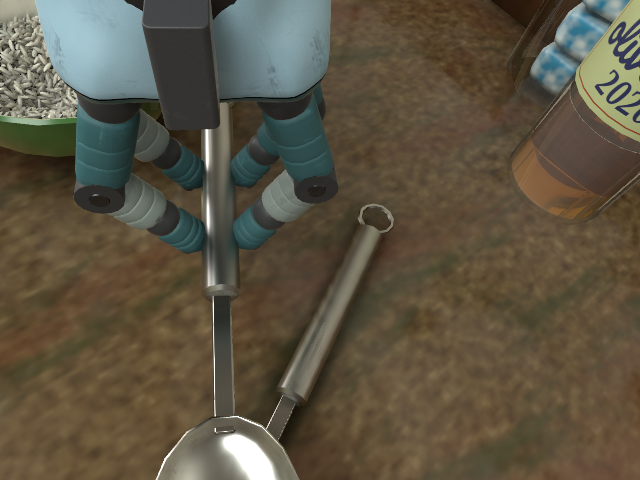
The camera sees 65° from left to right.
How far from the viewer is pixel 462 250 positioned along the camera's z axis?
12.76 inches

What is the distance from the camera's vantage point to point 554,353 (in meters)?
0.30

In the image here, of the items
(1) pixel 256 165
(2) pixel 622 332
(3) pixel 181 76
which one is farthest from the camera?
(2) pixel 622 332

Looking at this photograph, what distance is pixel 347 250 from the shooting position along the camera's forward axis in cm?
29.2

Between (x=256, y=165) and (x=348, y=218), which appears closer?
(x=256, y=165)

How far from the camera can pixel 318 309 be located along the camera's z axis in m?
0.27

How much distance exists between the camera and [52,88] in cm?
30.9

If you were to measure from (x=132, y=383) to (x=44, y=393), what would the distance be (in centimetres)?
3.8

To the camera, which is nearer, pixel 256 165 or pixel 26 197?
pixel 256 165

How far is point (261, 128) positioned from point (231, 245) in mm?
55

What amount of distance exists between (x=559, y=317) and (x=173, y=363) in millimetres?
232

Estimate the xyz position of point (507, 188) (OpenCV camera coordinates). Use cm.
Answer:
(13.6, -3.7, 36.3)

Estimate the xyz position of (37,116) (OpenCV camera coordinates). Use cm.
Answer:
(-14.5, -6.4, 25.7)

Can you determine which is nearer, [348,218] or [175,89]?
[175,89]

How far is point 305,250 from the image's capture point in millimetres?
300

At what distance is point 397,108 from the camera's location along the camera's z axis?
384mm

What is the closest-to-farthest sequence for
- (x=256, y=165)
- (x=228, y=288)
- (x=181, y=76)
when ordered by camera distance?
(x=181, y=76), (x=228, y=288), (x=256, y=165)

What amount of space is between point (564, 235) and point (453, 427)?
0.553ft

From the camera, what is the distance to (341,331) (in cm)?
27.7

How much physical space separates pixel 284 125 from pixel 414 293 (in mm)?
167

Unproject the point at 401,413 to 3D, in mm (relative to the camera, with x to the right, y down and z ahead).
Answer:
(42, 90, 259)

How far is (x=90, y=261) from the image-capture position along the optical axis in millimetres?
269

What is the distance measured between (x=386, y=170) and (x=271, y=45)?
0.22 m
